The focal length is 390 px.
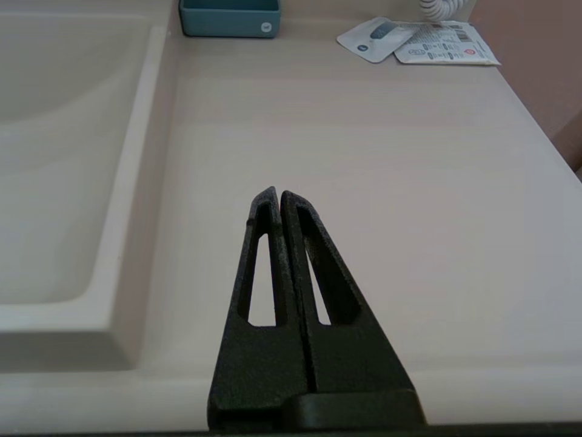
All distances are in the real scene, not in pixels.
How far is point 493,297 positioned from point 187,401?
22.3 cm

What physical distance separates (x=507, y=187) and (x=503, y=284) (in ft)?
0.340

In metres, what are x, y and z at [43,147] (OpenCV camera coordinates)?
(-0.266, -0.076, 0.390)

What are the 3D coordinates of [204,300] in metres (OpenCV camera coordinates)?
(-0.060, 0.057, 0.264)

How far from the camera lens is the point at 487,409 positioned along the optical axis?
0.240m

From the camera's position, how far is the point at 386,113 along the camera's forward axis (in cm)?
40.4

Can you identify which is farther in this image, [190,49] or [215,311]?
[190,49]

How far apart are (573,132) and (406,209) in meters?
0.593

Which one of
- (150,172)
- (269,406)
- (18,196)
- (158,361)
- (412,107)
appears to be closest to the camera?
(269,406)

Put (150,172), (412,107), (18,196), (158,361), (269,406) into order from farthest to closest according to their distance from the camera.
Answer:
1. (412,107)
2. (18,196)
3. (150,172)
4. (158,361)
5. (269,406)

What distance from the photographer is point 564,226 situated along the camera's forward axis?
1.105 ft

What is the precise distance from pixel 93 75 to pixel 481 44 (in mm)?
455

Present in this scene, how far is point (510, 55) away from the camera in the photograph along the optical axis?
0.597 metres

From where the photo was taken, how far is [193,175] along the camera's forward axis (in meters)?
0.330

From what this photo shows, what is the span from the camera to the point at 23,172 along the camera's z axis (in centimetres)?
37.0

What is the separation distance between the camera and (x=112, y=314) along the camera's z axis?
200 mm

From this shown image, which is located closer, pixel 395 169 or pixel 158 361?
pixel 158 361

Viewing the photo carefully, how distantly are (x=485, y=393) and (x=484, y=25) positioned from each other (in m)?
0.500

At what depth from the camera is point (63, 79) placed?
393 millimetres

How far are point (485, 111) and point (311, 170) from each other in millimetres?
211

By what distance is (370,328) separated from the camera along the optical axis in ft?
0.263

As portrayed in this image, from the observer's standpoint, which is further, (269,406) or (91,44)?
(91,44)

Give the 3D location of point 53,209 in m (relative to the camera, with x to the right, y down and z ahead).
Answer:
(-0.218, -0.008, 0.334)
